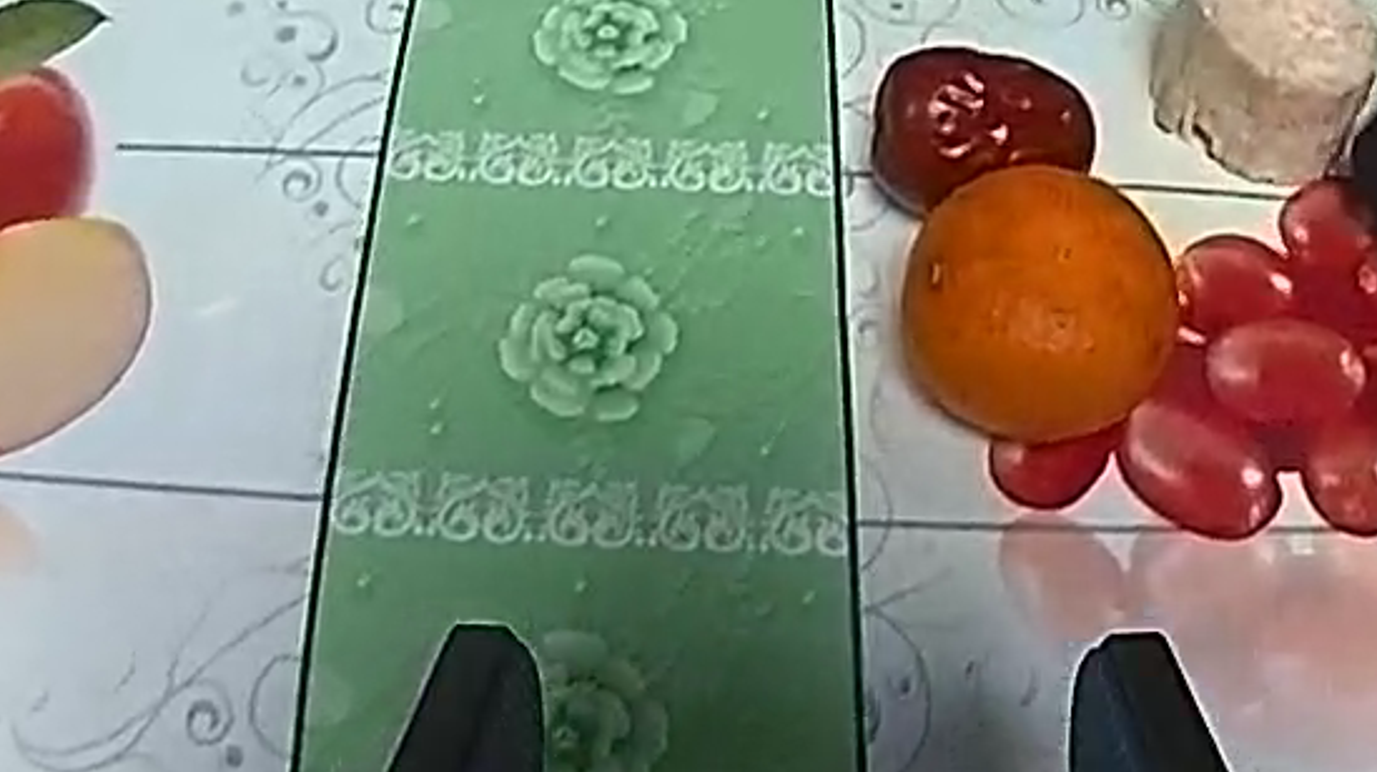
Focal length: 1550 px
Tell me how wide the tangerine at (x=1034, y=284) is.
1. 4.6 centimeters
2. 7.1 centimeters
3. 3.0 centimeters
3.
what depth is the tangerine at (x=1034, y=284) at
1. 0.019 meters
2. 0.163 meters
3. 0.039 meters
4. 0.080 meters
2.
